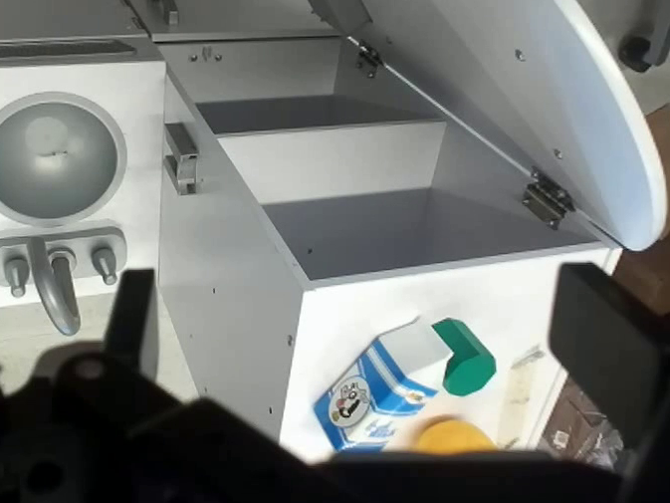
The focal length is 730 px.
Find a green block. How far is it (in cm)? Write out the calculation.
Position in the image: (472, 365)
Opposite edges: (459, 320), (472, 392)
Apparent size = sqrt((472 - 459)^2 + (392 - 320)^2) = 73 px
Actual size: about 5.1 cm
Distance from the camera = focal length * actual size / apparent size = 730 * 5.1 / 73 = 51.0 cm
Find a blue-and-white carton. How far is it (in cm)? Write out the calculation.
Position in the image: (383, 389)
Opposite edges: (333, 444), (436, 333)
Apparent size = sqrt((436 - 333)^2 + (444 - 333)^2) = 151 px
Actual size: about 10.9 cm
Distance from the camera = focal length * actual size / apparent size = 730 * 10.9 / 151 = 52.7 cm
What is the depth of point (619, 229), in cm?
53.8
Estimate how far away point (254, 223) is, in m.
0.552
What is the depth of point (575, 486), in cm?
9.3
